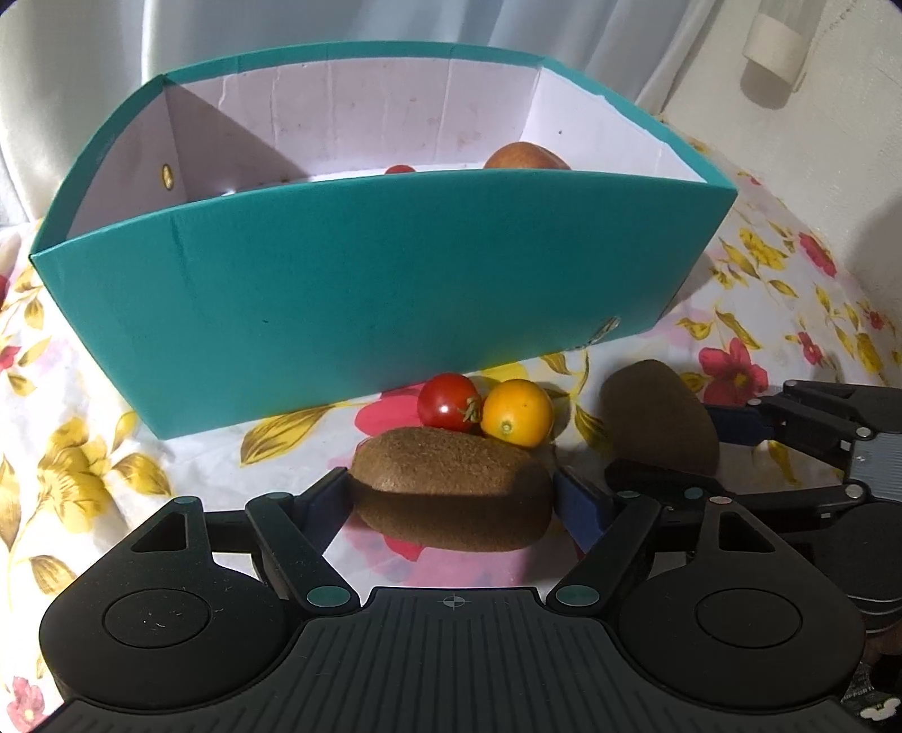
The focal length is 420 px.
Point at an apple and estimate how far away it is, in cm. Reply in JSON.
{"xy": [527, 158], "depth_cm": 24.4}
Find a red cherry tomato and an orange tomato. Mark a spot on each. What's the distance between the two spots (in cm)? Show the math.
Red cherry tomato: pixel (447, 402), depth ≈ 16.7 cm
Orange tomato: pixel (517, 413), depth ≈ 16.3 cm
Difference across the image ≈ 2.8 cm
Depth difference = 16.7 - 16.3 = 0.4 cm
Total distance = √(difference across the image² + depth difference²) = √(2.8² + 0.4²) = 2.8 cm
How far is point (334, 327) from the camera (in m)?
0.142
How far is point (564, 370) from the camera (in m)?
0.211
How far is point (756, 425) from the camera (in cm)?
15.4
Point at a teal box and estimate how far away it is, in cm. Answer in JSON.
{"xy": [395, 294], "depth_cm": 13.9}
